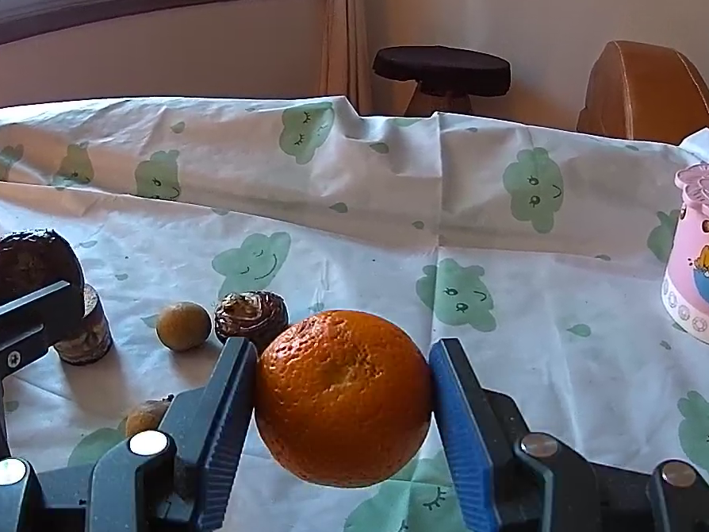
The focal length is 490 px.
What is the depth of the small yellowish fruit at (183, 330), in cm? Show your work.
Real size: about 2.4 cm
Endpoints: (176, 302), (189, 350)
Size in the image = sqrt((189 - 176)^2 + (350 - 302)^2) = 50 px
Depth = focal length * real size / size in the image = 490 * 2.4 / 50 = 23.5 cm
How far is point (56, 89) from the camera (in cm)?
119.5
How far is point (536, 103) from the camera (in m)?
2.226
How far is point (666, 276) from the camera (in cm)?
26.0
